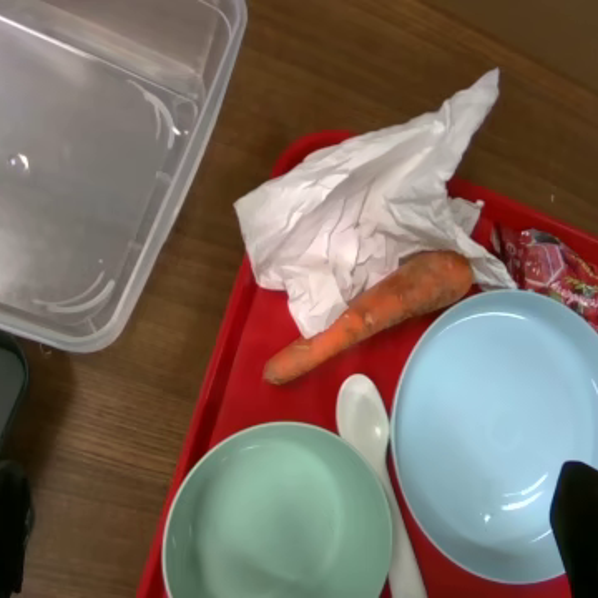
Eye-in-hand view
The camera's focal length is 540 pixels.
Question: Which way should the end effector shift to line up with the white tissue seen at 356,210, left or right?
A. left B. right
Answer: B. right

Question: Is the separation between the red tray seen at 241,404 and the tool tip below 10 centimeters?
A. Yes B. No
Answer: B. No

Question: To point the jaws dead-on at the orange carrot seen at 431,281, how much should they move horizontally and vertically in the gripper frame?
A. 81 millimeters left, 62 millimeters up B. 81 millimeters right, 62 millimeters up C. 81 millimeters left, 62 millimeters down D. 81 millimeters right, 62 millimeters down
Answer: D. 81 millimeters right, 62 millimeters down

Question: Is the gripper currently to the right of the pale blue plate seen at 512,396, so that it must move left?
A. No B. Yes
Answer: A. No

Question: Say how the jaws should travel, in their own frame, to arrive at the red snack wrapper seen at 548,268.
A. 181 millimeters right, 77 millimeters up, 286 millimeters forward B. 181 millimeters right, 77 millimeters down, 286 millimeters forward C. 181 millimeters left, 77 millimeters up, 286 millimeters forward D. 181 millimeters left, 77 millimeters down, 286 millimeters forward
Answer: B. 181 millimeters right, 77 millimeters down, 286 millimeters forward

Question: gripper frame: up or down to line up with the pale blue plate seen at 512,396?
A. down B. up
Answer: A. down

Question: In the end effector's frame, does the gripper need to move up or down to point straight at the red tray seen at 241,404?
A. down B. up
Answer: A. down

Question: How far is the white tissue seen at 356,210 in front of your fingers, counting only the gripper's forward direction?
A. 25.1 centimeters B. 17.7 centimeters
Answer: A. 25.1 centimeters

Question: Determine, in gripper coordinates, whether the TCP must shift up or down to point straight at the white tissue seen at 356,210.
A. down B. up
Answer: A. down

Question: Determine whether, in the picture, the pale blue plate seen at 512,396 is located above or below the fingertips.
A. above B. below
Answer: A. above

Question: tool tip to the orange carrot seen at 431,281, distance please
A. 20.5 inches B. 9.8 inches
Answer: B. 9.8 inches

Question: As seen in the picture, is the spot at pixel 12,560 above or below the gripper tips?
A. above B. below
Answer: B. below

